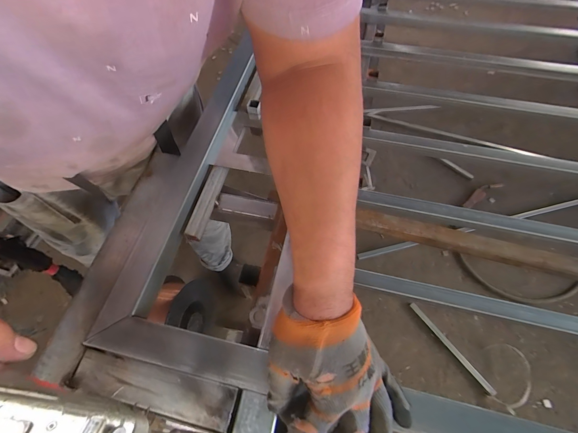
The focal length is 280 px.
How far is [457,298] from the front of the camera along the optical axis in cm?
34.4

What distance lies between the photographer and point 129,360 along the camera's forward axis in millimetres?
308

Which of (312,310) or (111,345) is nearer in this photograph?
(312,310)

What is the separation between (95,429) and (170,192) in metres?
0.297

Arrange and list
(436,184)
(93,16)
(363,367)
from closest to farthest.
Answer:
(93,16) < (363,367) < (436,184)

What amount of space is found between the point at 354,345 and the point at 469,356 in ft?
3.386

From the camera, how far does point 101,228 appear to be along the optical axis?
0.646m

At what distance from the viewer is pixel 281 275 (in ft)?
1.177

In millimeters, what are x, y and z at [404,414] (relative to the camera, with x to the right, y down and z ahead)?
(113, 194, 275)

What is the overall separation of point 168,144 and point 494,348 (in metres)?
1.267

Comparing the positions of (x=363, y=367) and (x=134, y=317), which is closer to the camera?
(x=363, y=367)

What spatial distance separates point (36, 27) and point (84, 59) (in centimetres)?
3.3

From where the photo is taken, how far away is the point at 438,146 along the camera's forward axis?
128.6cm

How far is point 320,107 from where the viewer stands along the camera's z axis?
0.267m

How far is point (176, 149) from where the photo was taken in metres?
0.513

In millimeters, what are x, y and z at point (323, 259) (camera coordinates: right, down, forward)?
(30, 38, 249)

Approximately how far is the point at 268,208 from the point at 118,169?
0.262 metres

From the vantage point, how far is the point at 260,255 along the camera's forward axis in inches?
47.74

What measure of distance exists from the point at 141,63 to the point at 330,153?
18.1 cm

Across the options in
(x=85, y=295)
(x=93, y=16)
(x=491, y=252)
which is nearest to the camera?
(x=93, y=16)

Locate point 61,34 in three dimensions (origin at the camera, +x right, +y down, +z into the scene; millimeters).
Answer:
(-156, -124, 193)

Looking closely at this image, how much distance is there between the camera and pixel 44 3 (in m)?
0.174

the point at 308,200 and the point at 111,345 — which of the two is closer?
the point at 308,200
